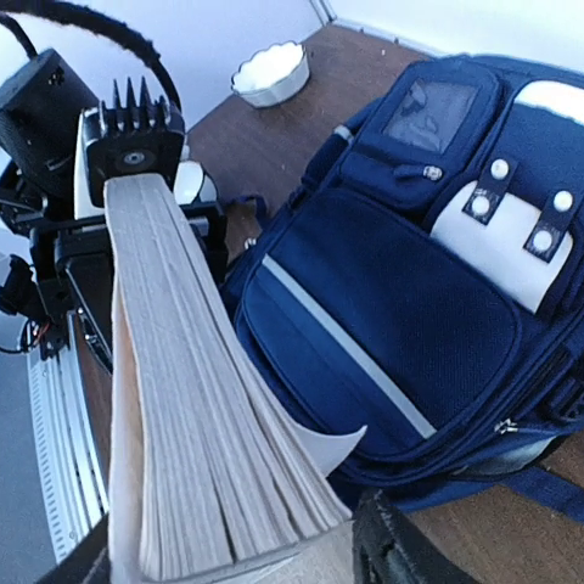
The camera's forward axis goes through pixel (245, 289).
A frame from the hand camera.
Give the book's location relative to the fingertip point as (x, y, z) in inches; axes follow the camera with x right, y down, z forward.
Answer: (-0.2, -0.6, -0.8)
